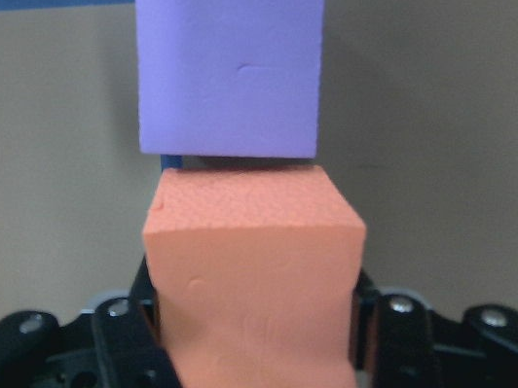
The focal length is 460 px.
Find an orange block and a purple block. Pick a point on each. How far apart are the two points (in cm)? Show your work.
Orange block: at (255, 251), depth ≈ 11.9 cm
Purple block: at (229, 42), depth ≈ 14.5 cm
Difference in the image plane ≈ 6.1 cm
Depth difference = 14.5 - 11.9 = 2.6 cm
Distance = √(difference in the image plane² + depth difference²) = √(6.1² + 2.6²) = 6.6 cm
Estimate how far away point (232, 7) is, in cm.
14.3
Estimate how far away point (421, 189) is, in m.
0.216
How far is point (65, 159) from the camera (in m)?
0.220
